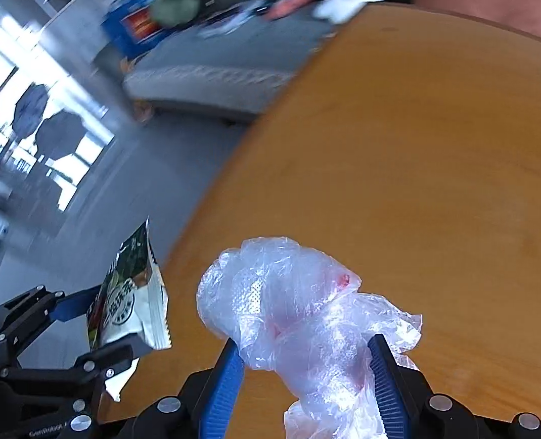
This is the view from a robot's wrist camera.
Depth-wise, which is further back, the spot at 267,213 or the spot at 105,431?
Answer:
The spot at 267,213.
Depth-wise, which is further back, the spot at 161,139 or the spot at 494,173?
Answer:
The spot at 161,139.
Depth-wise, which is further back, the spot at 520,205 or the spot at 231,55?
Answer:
The spot at 231,55.
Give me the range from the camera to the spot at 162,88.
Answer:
About 47.7 inches.
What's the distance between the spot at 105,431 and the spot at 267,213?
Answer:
About 8.5 inches.
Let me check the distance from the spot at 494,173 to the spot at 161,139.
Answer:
About 67.7 inches.
